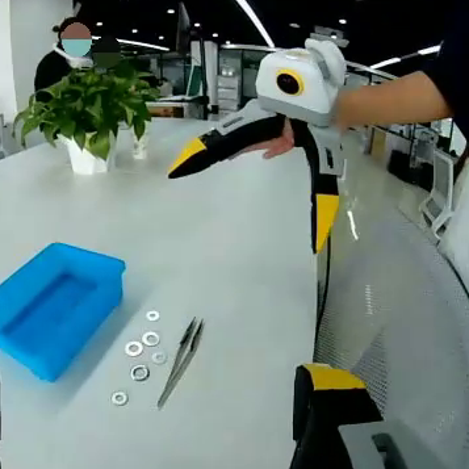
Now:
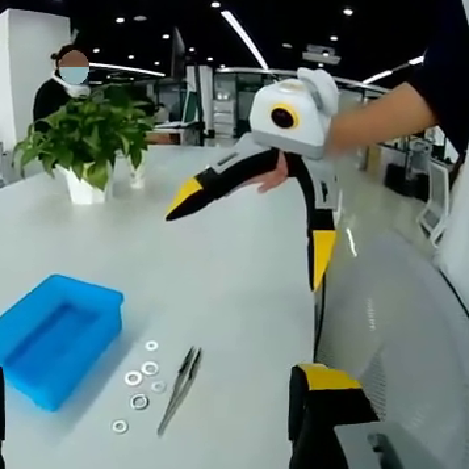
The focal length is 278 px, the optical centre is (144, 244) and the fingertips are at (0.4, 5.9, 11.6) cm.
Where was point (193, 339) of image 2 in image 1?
[195, 309]
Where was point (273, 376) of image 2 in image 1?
[275, 351]
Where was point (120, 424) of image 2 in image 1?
[119, 396]
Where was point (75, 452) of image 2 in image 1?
[73, 423]
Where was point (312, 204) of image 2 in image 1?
[316, 169]
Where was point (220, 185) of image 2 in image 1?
[224, 147]
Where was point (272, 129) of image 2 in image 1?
[278, 94]
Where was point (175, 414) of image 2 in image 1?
[175, 386]
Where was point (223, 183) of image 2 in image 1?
[228, 145]
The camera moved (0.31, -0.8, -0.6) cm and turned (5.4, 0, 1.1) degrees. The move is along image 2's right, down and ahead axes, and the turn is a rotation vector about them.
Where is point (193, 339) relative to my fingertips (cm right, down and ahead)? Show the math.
Match in image 1: (195, 309)
Lens distortion: small
With the camera's turn undone = (195, 309) rotated by (-5.4, 0, -1.1) degrees = (198, 336)
Parallax in x = 198 − 193 = 5 px, too small to triangulate
Depth by eye ≈ 33.0 cm
Right of the camera ≈ 6.2 cm
Down from the camera ≈ 11.9 cm
From the fingertips = (right, down, depth) − fingertips = (6.2, 11.9, 33.0) − (0.4, 5.9, 11.6) = (5.8, 6.0, 21.4) cm
Between the fingers? no
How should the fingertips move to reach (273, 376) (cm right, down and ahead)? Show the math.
Match in image 1: (275, 351)
Lens distortion: too large to triangulate
Depth by eye ≈ 26.3 cm
Right of the camera ≈ 14.6 cm
Down from the camera ≈ 14.8 cm
From the fingertips = (right, down, depth) − fingertips = (14.6, 14.8, 26.3) − (0.4, 5.9, 11.6) = (14.2, 8.9, 14.7) cm
Between the fingers? no
